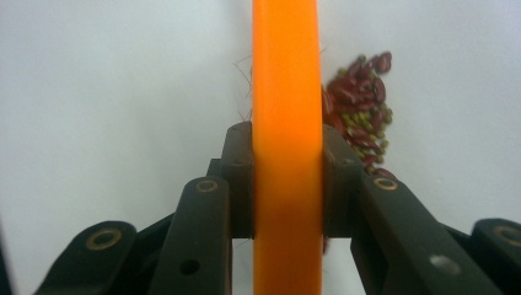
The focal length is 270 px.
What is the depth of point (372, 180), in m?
0.075
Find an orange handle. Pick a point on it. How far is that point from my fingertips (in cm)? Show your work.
Where the fingertips would meet: pixel (281, 163), depth ≈ 11.2 cm
Orange handle: pixel (286, 54), depth ≈ 8.4 cm
Ahead = object depth − fingertip depth = 8.4 − 11.2 = -2.8 cm
Right of the fingertips ≈ 0.0 cm
Down from the fingertips ≈ -3.6 cm
Distance = √(ahead² + right² + down²) = √((-2.8)² + 0.0² + (-3.6)²) = 4.6 cm
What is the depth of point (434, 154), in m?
0.152
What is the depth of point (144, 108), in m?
0.178
